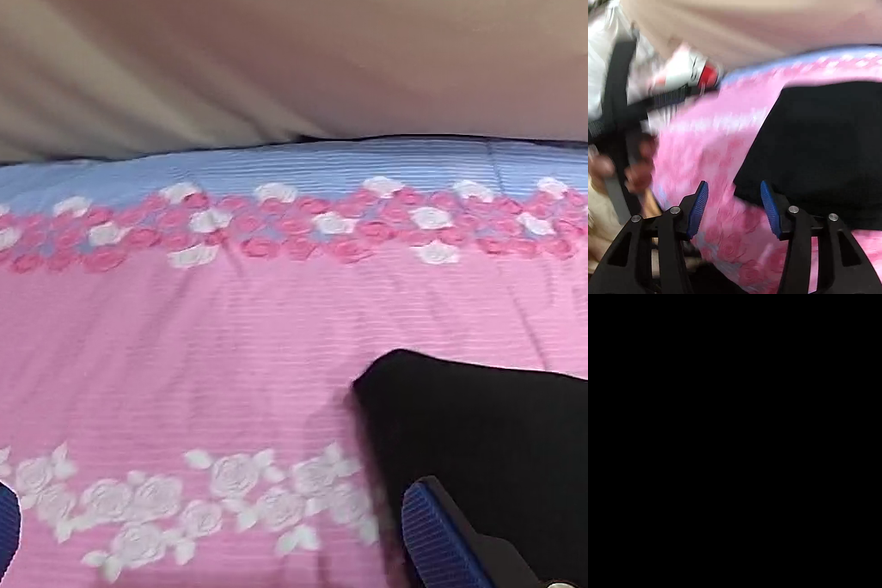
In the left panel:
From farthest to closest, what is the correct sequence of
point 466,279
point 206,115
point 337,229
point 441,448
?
1. point 206,115
2. point 337,229
3. point 466,279
4. point 441,448

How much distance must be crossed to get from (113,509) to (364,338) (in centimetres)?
18.1

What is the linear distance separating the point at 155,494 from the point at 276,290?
173mm

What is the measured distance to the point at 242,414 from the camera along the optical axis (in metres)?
0.28

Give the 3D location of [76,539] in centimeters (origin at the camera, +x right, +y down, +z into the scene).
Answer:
(-9.9, 11.4, 21.2)

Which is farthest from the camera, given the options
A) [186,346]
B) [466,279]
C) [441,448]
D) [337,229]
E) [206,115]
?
[206,115]

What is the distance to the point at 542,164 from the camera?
539 millimetres

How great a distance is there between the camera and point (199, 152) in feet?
1.79

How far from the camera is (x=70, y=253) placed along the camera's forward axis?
1.336 ft

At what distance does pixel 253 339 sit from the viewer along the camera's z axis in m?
0.33

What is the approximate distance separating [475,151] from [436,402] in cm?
37.4

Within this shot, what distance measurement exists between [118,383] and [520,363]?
0.25m

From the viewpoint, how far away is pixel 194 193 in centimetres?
48.1

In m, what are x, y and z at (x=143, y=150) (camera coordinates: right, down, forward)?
(-0.156, -0.156, 0.537)

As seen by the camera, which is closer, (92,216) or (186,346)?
(186,346)

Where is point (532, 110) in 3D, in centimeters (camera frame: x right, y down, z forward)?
(25.0, -19.1, 49.1)

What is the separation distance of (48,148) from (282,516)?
0.47 meters

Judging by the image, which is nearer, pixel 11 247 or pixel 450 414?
pixel 450 414

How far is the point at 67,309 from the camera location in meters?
0.35

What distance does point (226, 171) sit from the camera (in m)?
0.51

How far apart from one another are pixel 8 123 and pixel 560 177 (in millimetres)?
594

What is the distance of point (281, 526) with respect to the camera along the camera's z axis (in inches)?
8.93

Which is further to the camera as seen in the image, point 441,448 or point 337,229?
point 337,229
